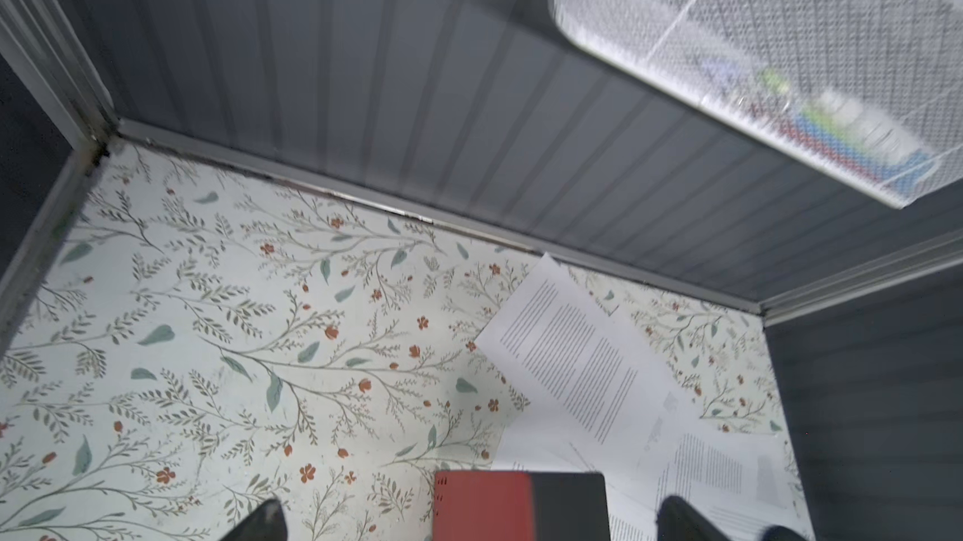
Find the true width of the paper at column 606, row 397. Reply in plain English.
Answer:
The breadth of the paper at column 606, row 397 is about 343mm.
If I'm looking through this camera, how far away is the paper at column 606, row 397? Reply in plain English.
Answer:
The distance between the lens and the paper at column 606, row 397 is 581mm.
